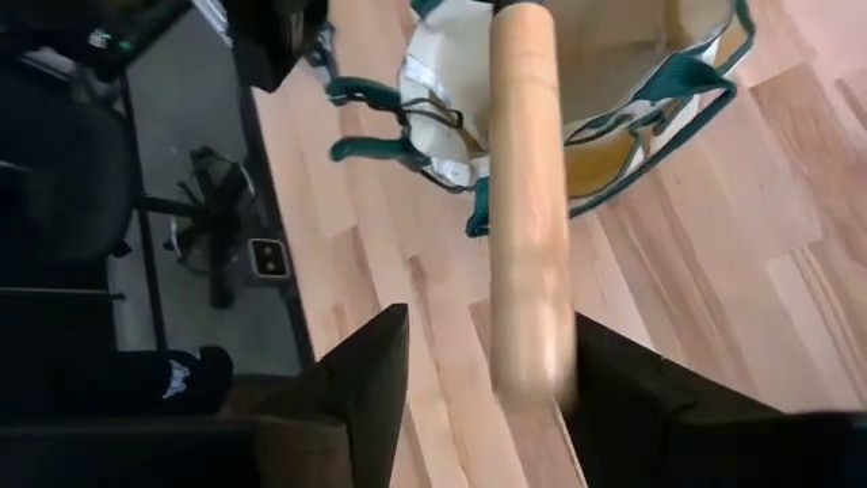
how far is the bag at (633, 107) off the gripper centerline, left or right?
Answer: Right by 8.9 cm
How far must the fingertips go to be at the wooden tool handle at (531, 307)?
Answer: About 2.9 cm
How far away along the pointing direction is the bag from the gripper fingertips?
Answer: About 14.0 cm
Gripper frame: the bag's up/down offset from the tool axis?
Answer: Up by 4.2 cm
